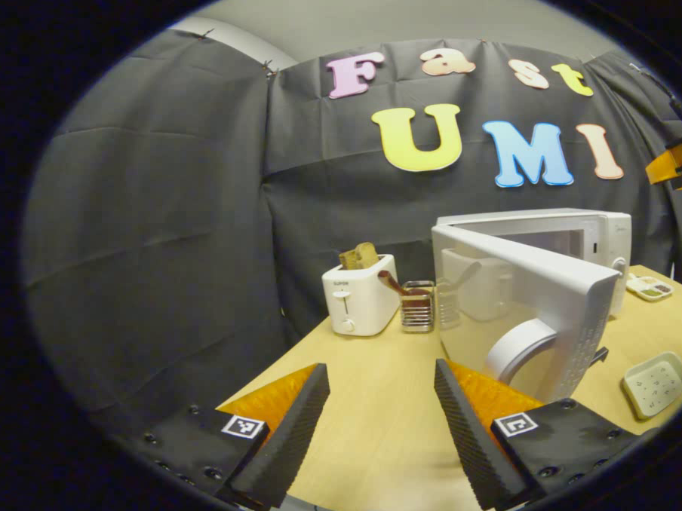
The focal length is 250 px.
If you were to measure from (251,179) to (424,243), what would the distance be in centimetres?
70.9

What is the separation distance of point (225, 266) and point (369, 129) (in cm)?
79.4

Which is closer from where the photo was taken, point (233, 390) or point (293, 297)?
point (233, 390)

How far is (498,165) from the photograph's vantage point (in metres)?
0.702

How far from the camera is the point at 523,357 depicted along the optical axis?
0.098 m

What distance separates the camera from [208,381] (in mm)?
652

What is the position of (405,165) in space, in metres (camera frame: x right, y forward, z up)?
(0.228, 0.811, 0.381)

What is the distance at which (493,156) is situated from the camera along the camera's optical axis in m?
0.704

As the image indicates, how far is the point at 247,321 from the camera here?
0.822 meters

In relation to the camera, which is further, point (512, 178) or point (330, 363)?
point (512, 178)

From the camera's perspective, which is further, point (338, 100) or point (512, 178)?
point (338, 100)

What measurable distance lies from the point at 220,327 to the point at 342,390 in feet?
1.856

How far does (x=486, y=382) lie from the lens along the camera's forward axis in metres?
0.093

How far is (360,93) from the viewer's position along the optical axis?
33.66 inches

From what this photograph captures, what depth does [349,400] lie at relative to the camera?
0.323 metres

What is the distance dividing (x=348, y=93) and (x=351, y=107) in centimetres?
10.9

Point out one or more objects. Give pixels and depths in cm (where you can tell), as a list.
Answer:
- tray (655, 374)
- small rack (418, 306): 51.1 cm
- toaster (358, 297): 51.6 cm

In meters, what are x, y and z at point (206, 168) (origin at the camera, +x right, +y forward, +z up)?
(-0.483, 0.699, 0.337)
